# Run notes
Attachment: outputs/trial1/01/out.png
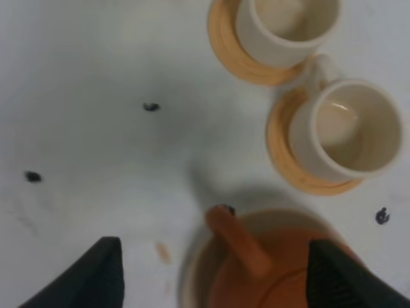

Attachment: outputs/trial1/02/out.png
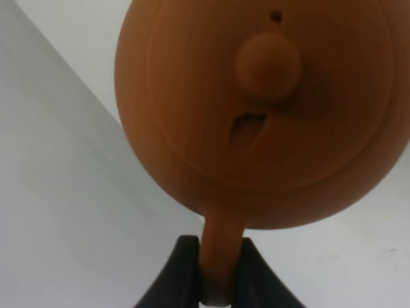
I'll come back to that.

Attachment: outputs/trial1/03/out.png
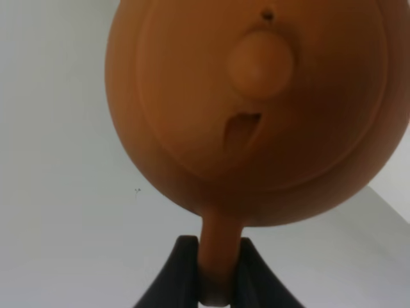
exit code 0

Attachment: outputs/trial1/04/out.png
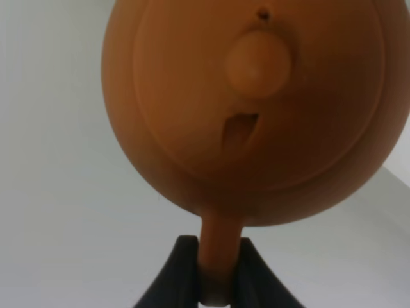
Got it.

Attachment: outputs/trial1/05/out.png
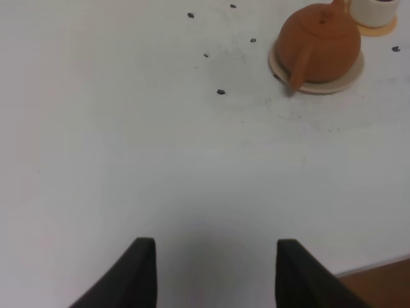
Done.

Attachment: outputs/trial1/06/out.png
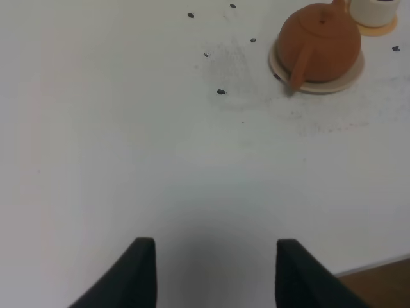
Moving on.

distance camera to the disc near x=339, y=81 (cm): 42.5
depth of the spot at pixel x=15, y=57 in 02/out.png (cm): 39.5
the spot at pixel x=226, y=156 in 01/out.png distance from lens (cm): 28.0
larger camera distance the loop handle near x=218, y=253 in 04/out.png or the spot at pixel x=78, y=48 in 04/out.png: spot at pixel x=78, y=48 in 04/out.png
